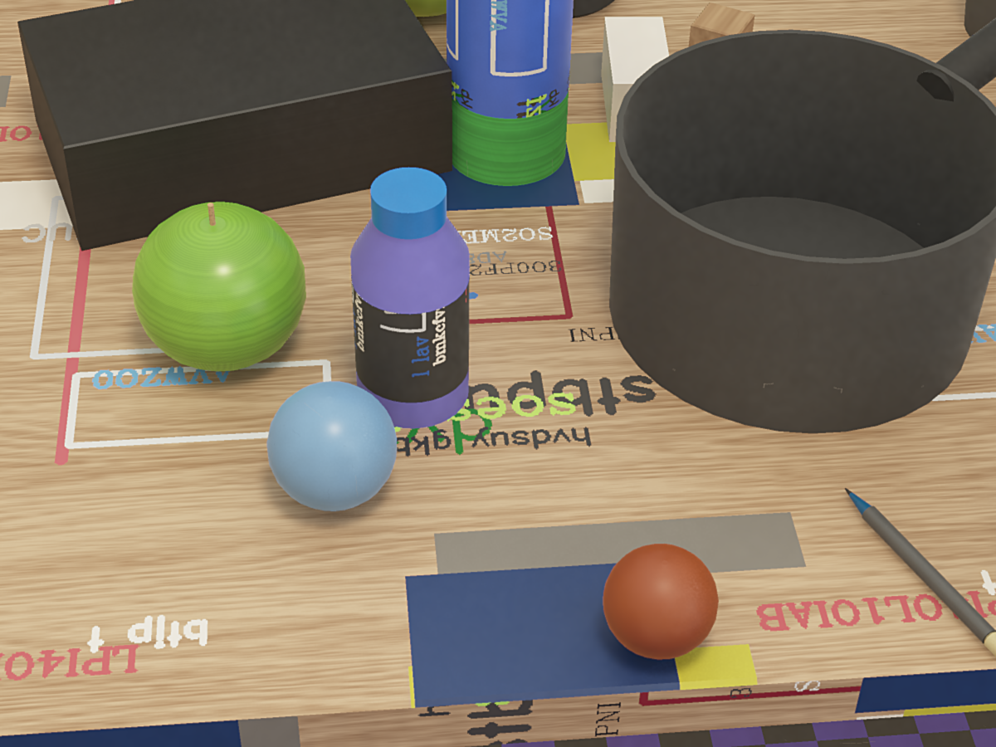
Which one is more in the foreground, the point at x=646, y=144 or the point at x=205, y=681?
the point at x=205, y=681
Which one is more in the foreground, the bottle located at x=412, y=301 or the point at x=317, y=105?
the bottle located at x=412, y=301
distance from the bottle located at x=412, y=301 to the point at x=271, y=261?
2.9 inches
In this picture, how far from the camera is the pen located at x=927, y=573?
28.1 inches
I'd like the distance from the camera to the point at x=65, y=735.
26.1 inches
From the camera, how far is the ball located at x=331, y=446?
27.8 inches
